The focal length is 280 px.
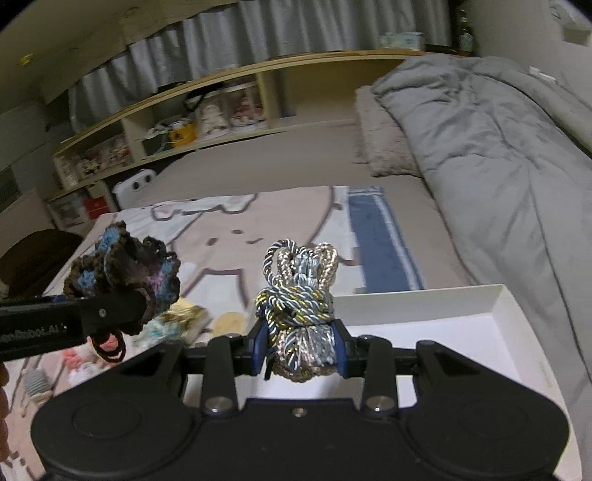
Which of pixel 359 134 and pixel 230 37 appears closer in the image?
pixel 359 134

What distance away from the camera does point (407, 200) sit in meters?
0.557

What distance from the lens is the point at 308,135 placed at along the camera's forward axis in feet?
3.053

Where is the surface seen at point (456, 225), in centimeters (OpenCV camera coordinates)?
(25.4, -5.2, 40.4)

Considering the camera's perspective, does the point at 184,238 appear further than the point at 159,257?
Yes

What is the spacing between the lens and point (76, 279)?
5.12 inches

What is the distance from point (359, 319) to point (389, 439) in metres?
0.270

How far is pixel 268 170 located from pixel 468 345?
672mm

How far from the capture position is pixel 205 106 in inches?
40.61

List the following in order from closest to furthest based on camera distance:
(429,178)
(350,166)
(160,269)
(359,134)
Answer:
1. (160,269)
2. (429,178)
3. (350,166)
4. (359,134)

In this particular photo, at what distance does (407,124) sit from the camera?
56.8 cm

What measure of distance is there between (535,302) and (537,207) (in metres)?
0.136

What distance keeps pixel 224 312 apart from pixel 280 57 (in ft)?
3.746

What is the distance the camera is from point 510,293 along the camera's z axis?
0.261 m

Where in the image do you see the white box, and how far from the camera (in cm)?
(426, 310), 29.9 cm

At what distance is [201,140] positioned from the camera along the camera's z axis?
43.42 inches

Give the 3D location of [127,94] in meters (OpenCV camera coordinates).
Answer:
(-1.033, -0.960, 1.170)

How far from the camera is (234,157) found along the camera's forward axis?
0.889 meters
